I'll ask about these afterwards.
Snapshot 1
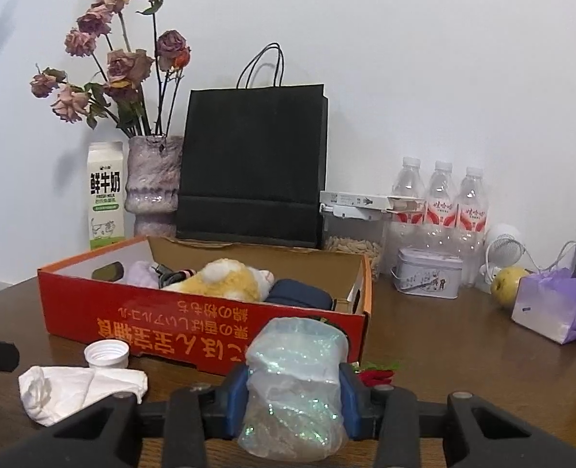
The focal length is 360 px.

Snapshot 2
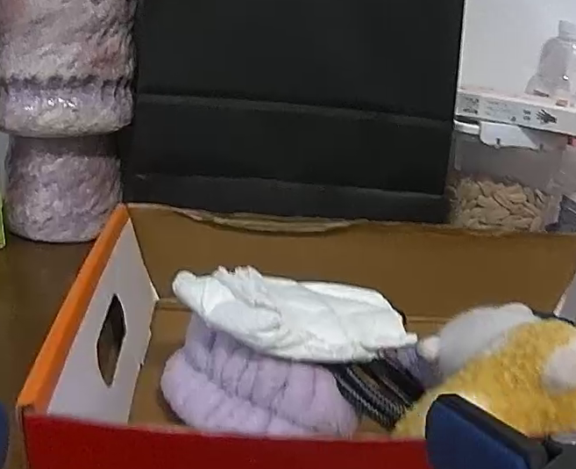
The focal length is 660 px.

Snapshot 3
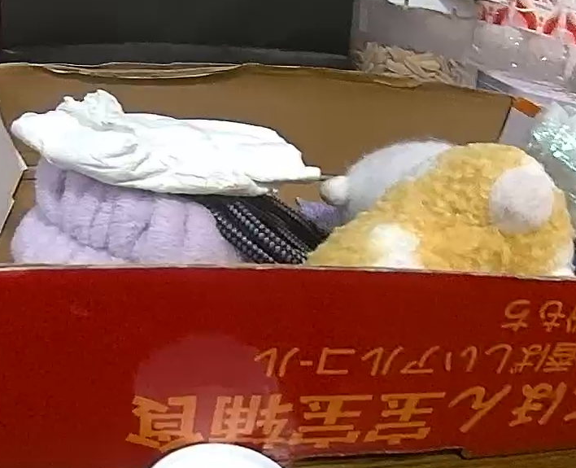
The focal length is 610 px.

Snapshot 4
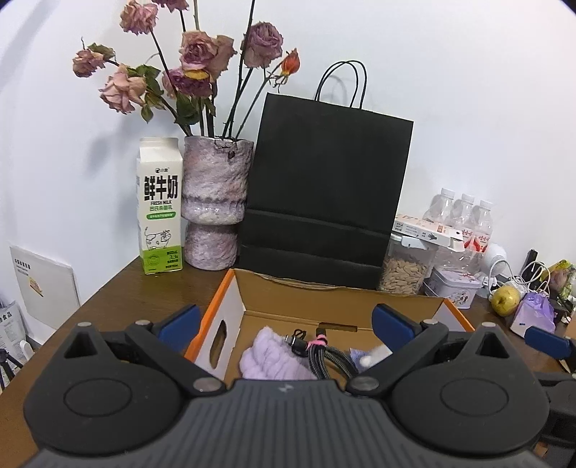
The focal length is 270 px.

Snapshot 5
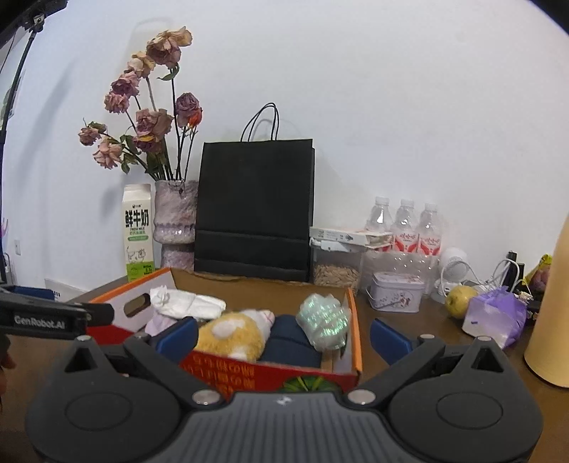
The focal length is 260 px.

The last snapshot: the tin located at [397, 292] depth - 0.483 m.
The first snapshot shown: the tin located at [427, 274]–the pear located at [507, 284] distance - 0.130 m.
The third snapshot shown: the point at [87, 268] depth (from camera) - 0.117 m.
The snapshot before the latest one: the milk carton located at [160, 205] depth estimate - 0.401 m.
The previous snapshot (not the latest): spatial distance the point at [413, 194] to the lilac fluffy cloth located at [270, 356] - 0.465 m.
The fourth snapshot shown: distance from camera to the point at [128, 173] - 0.535 m.
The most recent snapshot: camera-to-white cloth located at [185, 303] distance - 0.326 m.
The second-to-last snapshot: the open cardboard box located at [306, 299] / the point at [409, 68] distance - 0.504 m.
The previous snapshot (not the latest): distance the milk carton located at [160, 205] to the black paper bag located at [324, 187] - 0.269 m.
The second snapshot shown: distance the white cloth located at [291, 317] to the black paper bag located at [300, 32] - 0.278 m.
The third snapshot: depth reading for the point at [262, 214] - 0.209 m.
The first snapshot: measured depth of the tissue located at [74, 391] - 0.200 m.
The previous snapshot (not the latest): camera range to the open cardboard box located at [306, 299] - 0.363 m.
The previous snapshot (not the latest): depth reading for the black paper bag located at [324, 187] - 0.430 m.
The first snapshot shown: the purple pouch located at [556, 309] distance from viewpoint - 0.369 m.
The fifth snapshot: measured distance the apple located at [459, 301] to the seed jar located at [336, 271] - 0.259 m.
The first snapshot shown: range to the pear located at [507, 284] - 0.468 m.
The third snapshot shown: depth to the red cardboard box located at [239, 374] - 0.139 m.
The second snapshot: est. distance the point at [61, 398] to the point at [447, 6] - 0.406 m.
